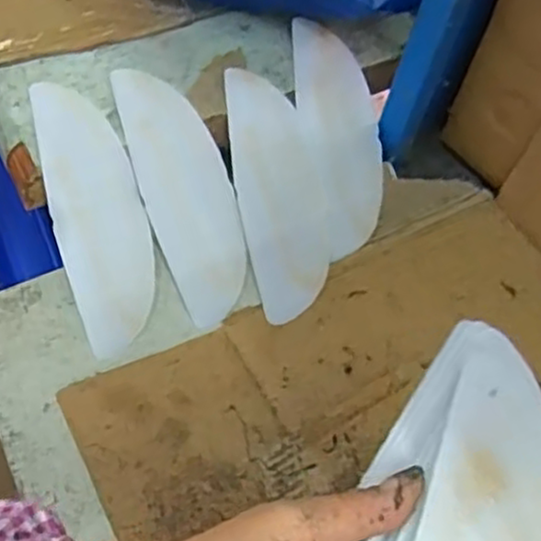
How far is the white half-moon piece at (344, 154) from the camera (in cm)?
60.4
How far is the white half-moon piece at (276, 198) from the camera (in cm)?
57.3
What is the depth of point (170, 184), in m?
0.561
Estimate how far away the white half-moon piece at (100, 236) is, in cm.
55.3
